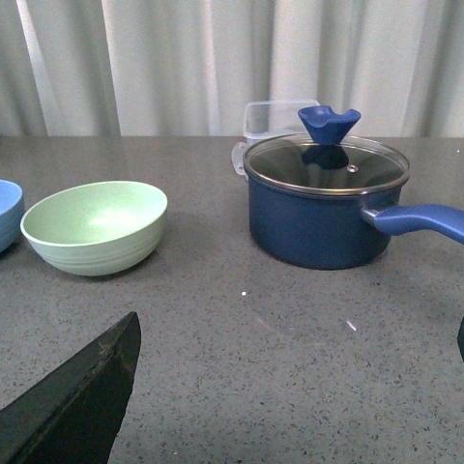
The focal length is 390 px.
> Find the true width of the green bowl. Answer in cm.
About 11.8 cm, judging by the image.
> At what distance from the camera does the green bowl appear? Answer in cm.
Depth: 43.5 cm.
